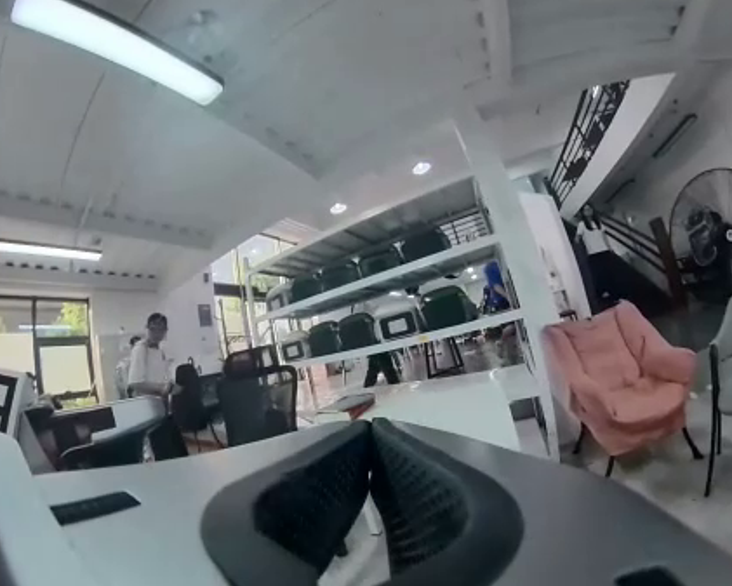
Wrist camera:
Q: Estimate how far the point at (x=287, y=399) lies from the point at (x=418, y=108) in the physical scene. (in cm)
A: 271.5 centimeters
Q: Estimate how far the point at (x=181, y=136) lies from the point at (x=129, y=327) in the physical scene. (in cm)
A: 379.7 centimeters
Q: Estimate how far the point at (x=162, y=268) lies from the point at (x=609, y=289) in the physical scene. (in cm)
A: 781.5 centimeters
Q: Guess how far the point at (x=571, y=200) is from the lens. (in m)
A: 5.588 meters
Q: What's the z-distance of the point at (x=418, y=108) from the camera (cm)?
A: 222.4 centimeters
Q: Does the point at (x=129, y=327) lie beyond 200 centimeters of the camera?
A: yep
